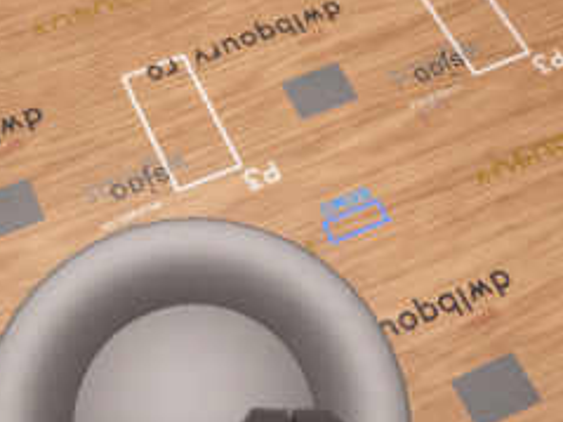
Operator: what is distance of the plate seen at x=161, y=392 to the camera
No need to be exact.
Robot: approximately 14 inches
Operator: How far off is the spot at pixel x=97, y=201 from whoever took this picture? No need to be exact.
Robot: approximately 16 inches
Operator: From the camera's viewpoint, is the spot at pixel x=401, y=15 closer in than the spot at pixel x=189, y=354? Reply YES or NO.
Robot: NO
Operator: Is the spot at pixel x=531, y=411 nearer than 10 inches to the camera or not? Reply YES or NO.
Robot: NO
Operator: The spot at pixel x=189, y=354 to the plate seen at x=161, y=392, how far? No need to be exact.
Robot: approximately 1 inch
